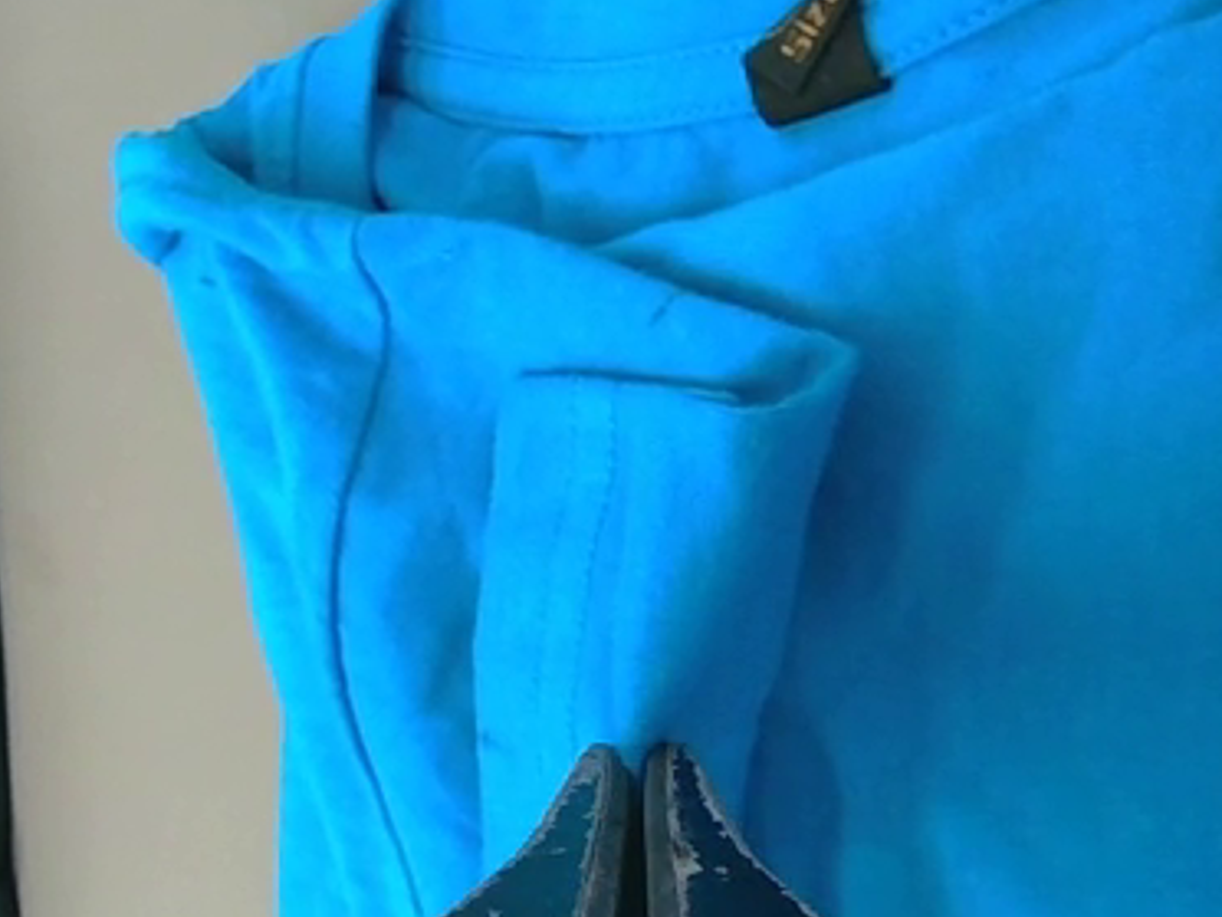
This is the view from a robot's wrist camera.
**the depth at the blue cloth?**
17 cm.

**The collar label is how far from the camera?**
Estimated at 16 cm.

